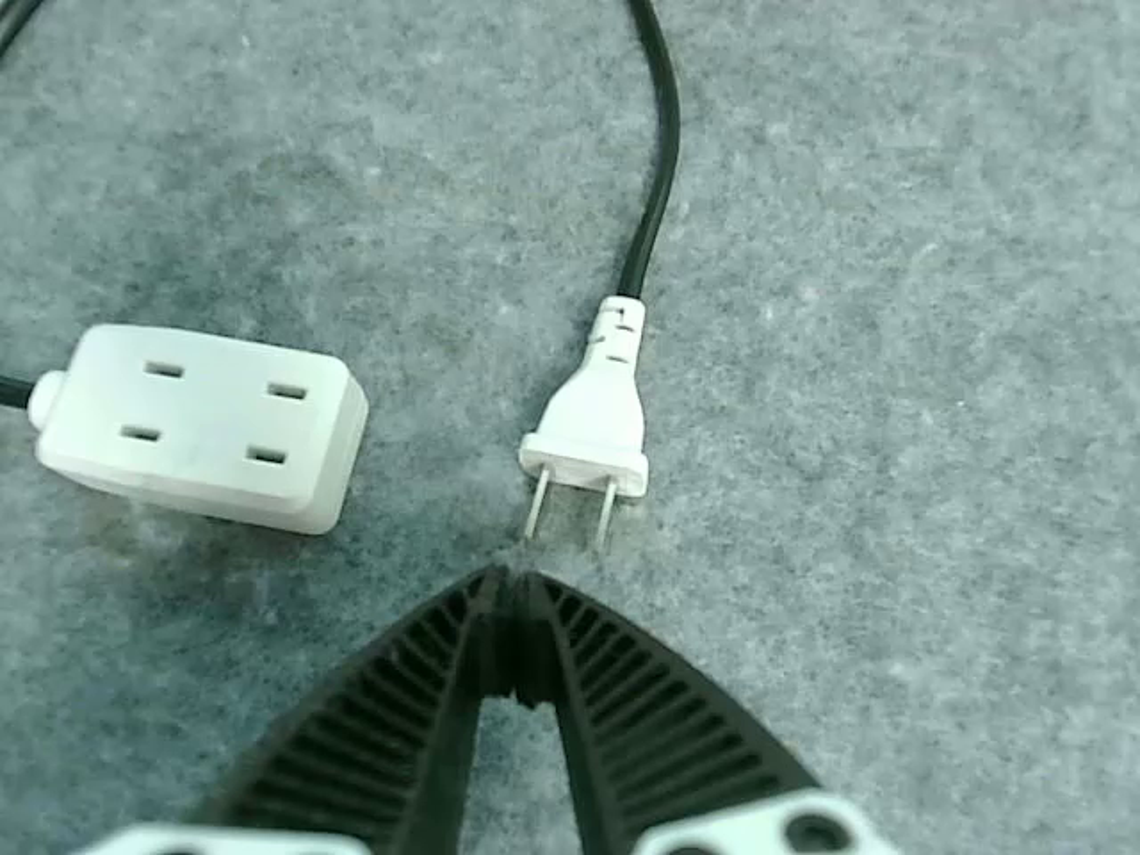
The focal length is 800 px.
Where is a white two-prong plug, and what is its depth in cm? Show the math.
Location: (588, 440)
Opposite edges: (537, 424), (643, 422)
Apparent size = √((643 - 537)² + (424 - 422)²) = 106 px
True size ≈ 1.9 cm
Distance from the camera = focal length × true size / apparent size = 800 × 1.9 / 106 = 14.3 cm
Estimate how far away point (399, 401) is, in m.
0.16
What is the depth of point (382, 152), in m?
0.18
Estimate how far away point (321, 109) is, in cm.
18.0
